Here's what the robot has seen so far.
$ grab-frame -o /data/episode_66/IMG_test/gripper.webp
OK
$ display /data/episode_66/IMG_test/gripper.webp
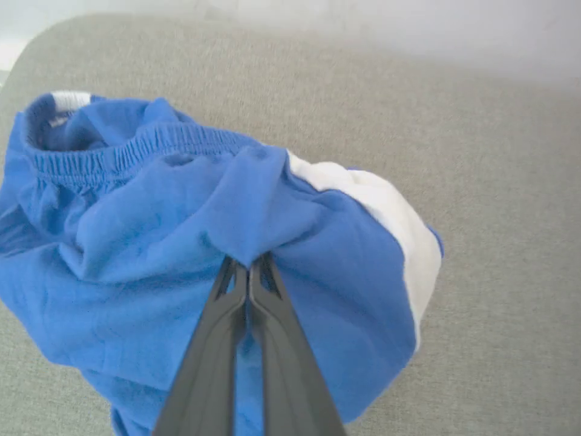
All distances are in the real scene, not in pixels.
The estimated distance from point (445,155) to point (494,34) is 189 mm.
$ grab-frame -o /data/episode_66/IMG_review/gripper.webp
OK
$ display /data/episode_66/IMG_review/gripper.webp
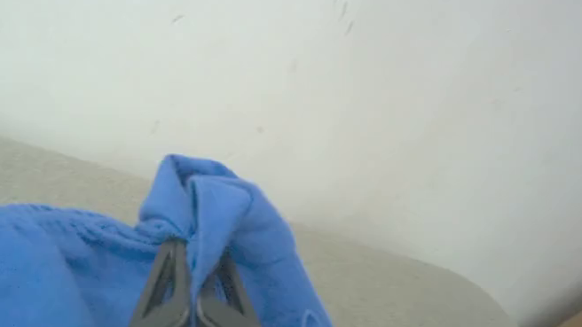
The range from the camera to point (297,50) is 501 mm.
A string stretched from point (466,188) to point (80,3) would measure 598 mm.
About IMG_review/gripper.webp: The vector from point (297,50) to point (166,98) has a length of 156 mm.
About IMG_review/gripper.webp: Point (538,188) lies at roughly 770 mm from the camera.
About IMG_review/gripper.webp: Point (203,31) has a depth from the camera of 455 mm.
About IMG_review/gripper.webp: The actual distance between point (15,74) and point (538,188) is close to 770 mm.
